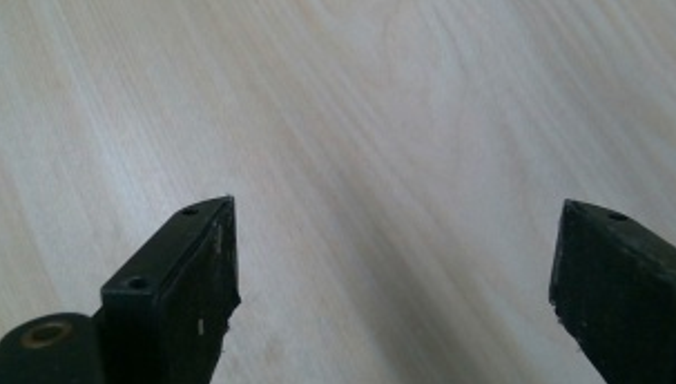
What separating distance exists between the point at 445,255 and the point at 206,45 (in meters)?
0.107

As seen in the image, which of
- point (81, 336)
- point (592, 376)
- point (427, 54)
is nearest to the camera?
point (81, 336)

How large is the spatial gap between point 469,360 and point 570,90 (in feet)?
0.289

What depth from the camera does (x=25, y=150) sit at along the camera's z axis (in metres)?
0.169

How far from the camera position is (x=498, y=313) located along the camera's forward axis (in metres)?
0.140

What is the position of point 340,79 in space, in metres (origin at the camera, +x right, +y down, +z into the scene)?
(0.001, -0.037, 0.160)

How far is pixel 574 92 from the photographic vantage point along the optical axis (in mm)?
149

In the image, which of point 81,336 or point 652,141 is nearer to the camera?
point 81,336

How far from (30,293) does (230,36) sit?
0.354 ft

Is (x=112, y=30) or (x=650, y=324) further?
(x=112, y=30)

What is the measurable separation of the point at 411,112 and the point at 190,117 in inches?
2.90

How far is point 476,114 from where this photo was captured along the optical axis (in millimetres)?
152

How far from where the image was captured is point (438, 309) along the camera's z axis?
143 millimetres

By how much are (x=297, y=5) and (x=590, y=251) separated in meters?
0.125

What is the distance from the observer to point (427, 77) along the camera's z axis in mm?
156

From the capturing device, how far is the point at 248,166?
158 millimetres

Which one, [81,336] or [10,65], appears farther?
[10,65]

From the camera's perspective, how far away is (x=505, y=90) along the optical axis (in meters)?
0.152

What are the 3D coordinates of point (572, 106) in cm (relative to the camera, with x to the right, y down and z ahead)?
(7.3, -2.7, 14.9)

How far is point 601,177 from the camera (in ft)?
0.471

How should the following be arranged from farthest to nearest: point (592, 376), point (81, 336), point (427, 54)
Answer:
1. point (427, 54)
2. point (592, 376)
3. point (81, 336)

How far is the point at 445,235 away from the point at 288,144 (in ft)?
0.188

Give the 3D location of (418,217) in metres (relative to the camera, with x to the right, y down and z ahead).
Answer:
(0.025, 0.008, 0.148)
